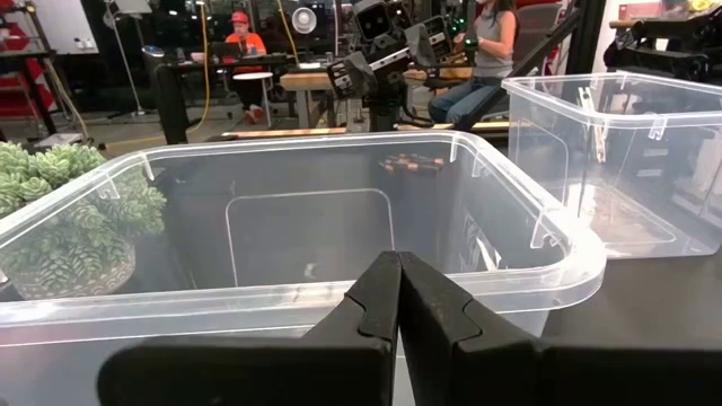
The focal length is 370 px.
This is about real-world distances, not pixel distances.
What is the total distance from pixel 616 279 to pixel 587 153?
0.373 feet

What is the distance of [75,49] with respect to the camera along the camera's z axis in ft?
11.68

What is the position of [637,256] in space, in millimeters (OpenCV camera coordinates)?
(264, 49, 349)

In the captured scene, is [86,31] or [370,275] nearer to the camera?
[370,275]

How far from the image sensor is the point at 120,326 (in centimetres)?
12.3

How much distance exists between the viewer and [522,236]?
0.19m

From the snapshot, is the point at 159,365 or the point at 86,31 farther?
the point at 86,31

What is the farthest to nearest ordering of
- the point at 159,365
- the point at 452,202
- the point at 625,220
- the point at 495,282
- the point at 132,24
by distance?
the point at 132,24, the point at 625,220, the point at 452,202, the point at 495,282, the point at 159,365

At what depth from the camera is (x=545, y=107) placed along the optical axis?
39.8cm

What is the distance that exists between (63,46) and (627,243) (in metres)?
4.80

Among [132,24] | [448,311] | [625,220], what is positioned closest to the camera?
[448,311]

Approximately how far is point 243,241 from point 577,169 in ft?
1.04

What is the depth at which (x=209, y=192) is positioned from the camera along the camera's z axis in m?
0.29

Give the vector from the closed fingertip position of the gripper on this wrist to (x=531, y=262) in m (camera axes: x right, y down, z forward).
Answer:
(0.075, 0.009, 0.075)

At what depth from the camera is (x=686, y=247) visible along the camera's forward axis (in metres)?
0.34

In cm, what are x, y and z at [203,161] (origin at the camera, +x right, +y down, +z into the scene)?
(-12.4, -3.4, 28.1)

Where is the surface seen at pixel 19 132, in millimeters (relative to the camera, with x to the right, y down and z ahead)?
(-2875, -615, 3015)

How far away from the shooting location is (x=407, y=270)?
9.1 cm

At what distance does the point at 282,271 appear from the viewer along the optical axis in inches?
12.49

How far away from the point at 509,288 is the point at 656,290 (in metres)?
0.24

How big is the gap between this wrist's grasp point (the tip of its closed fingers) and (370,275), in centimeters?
2.5

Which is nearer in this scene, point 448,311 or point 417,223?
point 448,311

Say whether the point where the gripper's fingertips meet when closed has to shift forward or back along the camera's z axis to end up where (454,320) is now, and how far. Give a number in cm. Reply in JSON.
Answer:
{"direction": "back", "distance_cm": 4.4}

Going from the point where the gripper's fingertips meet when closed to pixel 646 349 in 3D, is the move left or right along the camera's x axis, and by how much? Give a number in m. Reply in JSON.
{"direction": "right", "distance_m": 0.017}

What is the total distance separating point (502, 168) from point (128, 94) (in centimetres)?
445.3

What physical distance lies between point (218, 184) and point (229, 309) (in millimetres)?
187

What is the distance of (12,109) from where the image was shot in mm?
3296
